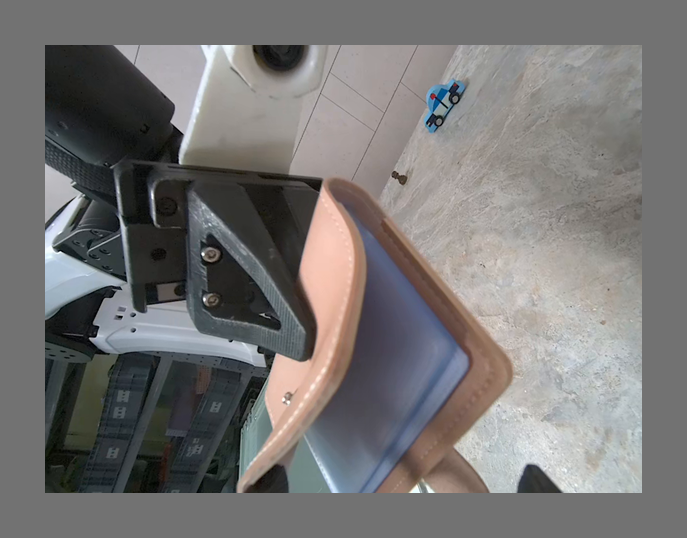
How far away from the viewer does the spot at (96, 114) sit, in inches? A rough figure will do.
~7 inches.
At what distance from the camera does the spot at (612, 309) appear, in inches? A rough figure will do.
~9 inches.
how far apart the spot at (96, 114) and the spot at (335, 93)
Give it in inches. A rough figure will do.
~21 inches.
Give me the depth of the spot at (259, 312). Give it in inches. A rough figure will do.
~6 inches.
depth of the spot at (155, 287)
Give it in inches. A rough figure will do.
~7 inches.
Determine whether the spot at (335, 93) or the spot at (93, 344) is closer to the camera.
The spot at (93, 344).
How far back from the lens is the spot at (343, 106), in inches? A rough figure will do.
~27 inches.
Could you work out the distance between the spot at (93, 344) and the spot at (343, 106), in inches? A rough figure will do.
~21 inches.
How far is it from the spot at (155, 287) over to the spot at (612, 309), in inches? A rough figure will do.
~12 inches.
